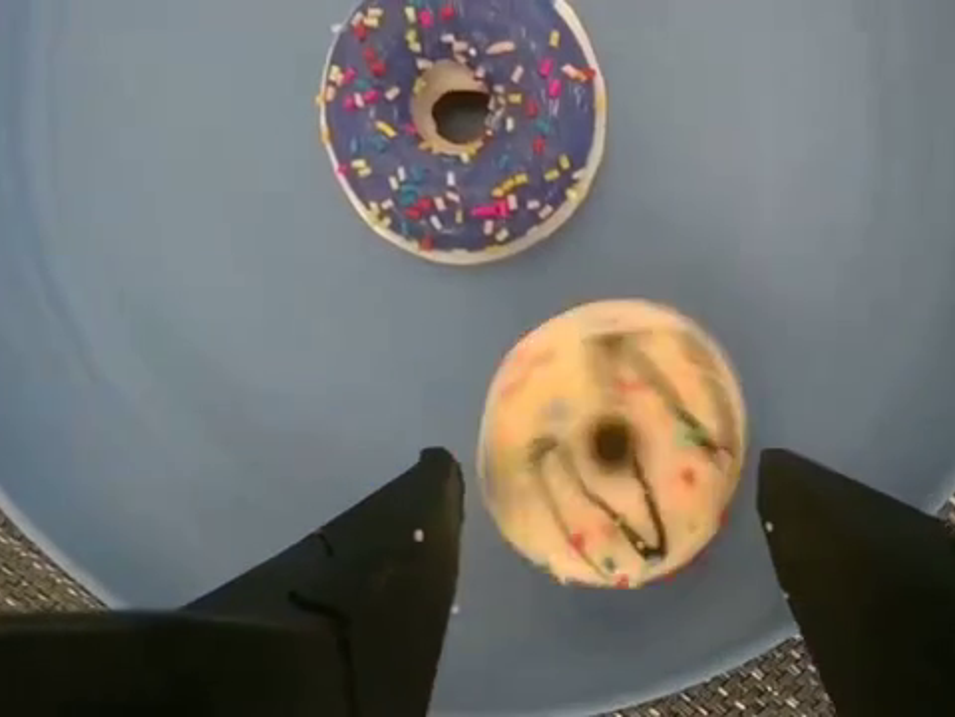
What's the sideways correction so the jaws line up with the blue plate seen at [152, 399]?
That's 89 mm to the left.
